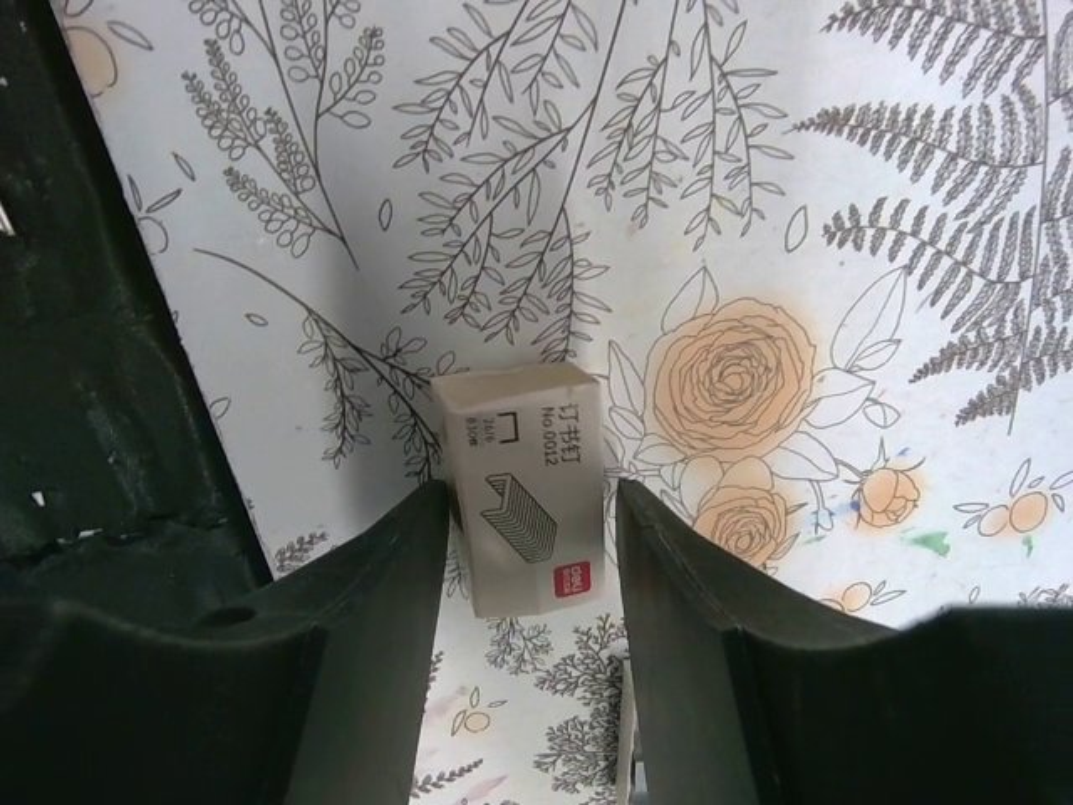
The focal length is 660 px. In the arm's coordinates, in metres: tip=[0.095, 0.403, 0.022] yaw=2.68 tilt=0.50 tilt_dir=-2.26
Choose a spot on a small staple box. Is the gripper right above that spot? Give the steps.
Small staple box: at (520, 428)
Where the gripper would land: (531, 494)
Offset right in the image ≈ -0.003 m
Offset up in the image ≈ 0.022 m
Image right, in the arm's axes = (cos(yaw), sin(yaw)) = (cos(2.68), sin(2.68)) = (-0.895, 0.445)
Image up, in the arm's axes = (-sin(yaw), cos(yaw)) = (-0.445, -0.895)
Move = offset right × image right + offset up × image up = -0.003 × (-0.895, 0.445) + 0.022 × (-0.445, -0.895) = (-0.007, -0.021) m
Target = tip + move = (0.095, 0.403) + (-0.007, -0.021) = (0.088, 0.382) m
Length of the move = √((-0.007)² + (-0.021)²) = 0.022 m
Lined up (within 0.02 m)? 0.022 ≥ 0.02, so no
